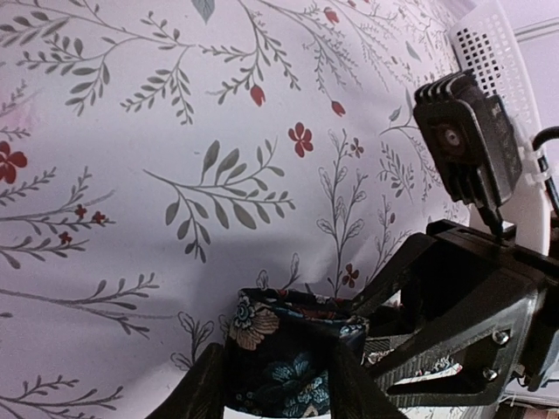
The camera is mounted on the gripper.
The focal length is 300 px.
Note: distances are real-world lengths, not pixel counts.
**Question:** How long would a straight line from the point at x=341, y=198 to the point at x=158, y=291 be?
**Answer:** 0.106m

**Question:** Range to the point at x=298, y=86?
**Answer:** 0.148m

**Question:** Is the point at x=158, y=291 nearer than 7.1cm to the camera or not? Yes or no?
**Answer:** no

